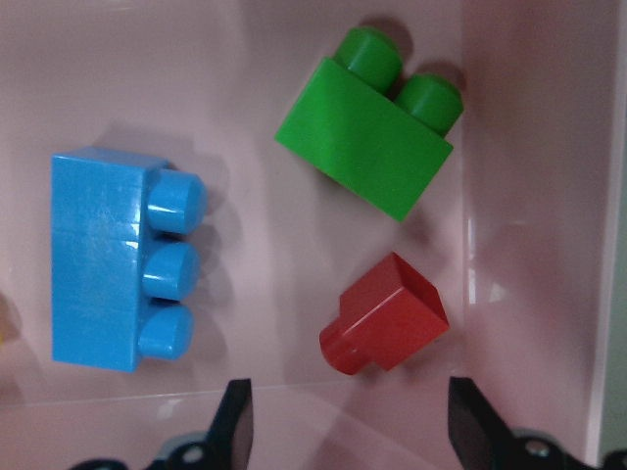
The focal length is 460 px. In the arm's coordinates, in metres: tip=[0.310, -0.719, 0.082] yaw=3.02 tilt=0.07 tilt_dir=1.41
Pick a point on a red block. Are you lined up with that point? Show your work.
Red block: at (393, 313)
Going straight down, the gripper lands at: (342, 343)
Gap right in the picture ≈ 0.022 m
Gap up in the picture ≈ 0.016 m
Picture right, in the arm's axes = (cos(yaw), sin(yaw)) = (cos(3.02), sin(3.02)) = (-0.993, 0.121)
Picture up, in the arm's axes = (-sin(yaw), cos(yaw)) = (-0.121, -0.993)
Move = gap right × picture right + gap up × picture up = 0.022 × (-0.993, 0.121) + 0.016 × (-0.121, -0.993) = (-0.024, -0.013) m
Target = tip + move = (0.310, -0.719) + (-0.024, -0.013) = (0.286, -0.732) m
Length of the move = √((-0.024)² + (-0.013)²) = 0.027 m
Lined up (within 0.02 m)? 0.027 ≥ 0.02, so no
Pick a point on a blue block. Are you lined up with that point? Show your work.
Blue block: at (122, 274)
Going straight down, the gripper lands at: (342, 343)
Gap right in the picture ≈ -0.093 m
Gap up in the picture ≈ 0.036 m
Picture right, in the arm's axes = (cos(yaw), sin(yaw)) = (cos(3.02), sin(3.02)) = (-0.993, 0.121)
Picture up, in the arm's axes = (-sin(yaw), cos(yaw)) = (-0.121, -0.993)
Move = gap right × picture right + gap up × picture up = -0.093 × (-0.993, 0.121) + 0.036 × (-0.121, -0.993) = (0.088, -0.047) m
Target = tip + move = (0.310, -0.719) + (0.088, -0.047) = (0.398, -0.766) m
Length of the move = √(0.088² + (-0.047)²) = 0.100 m
Lined up (within 0.02 m)? 0.100 ≥ 0.02, so no
